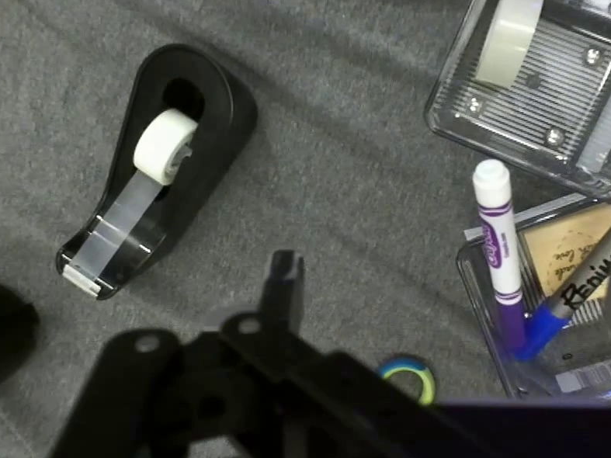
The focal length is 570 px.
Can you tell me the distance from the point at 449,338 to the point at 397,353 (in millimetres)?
37

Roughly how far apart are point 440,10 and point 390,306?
0.630 ft

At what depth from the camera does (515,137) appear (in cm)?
33.9

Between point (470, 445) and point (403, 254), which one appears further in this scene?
point (403, 254)

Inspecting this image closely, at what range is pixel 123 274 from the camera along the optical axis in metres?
0.37

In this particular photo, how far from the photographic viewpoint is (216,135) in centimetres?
33.6

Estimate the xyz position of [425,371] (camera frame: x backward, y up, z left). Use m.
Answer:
(-0.376, -0.095, -0.080)

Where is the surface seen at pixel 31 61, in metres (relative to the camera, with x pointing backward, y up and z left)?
(-0.412, 0.117, 0.190)

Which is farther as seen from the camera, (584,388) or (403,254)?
(403,254)

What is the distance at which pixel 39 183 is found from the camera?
429mm

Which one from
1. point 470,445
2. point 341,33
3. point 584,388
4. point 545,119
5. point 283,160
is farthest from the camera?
point 283,160

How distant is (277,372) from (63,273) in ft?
1.01

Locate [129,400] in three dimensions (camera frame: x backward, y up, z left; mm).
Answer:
(-95, -28, 28)

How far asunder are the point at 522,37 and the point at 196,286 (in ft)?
0.88

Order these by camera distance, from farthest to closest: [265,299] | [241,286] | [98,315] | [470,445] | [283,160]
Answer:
[98,315], [241,286], [283,160], [265,299], [470,445]

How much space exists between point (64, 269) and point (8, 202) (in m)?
0.11

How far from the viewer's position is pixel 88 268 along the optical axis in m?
0.36

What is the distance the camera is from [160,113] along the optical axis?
1.116 ft

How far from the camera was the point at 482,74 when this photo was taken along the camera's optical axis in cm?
30.4

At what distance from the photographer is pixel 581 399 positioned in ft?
0.94

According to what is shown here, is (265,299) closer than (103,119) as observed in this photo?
Yes

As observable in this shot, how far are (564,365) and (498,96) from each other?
0.16m

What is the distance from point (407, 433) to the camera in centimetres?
7.9
